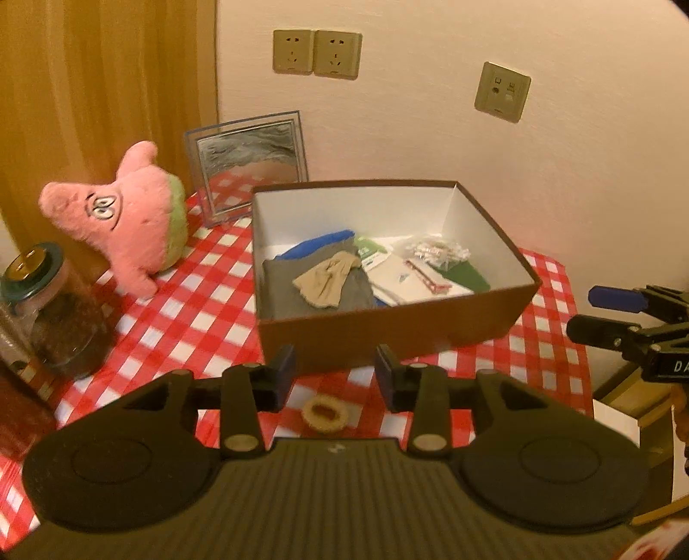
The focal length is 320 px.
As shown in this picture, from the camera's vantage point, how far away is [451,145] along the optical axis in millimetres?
522

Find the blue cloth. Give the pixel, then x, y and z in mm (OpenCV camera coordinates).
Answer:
[319, 246], at (-26, -41, 487)

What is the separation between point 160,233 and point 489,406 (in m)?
0.442

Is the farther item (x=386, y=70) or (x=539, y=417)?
(x=386, y=70)

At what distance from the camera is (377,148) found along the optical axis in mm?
576

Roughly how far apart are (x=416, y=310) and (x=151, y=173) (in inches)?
15.97

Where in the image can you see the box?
[388,340]

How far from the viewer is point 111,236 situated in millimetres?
354

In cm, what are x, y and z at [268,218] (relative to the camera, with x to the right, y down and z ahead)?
(-10.5, -8.5, 48.2)

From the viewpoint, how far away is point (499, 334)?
0.413 metres

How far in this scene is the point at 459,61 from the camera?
41.8 cm

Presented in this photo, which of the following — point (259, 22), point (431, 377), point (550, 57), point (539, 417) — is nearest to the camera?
point (539, 417)

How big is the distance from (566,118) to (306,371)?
1.891 feet

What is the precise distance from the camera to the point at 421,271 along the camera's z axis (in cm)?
44.3

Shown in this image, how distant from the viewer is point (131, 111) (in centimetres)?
39.3

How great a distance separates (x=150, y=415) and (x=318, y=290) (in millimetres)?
331

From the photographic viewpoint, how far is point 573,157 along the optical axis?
1.432 feet

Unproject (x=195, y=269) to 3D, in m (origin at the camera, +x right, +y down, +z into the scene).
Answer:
(-0.222, -0.007, 0.473)

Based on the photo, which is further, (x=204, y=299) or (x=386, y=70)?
(x=386, y=70)
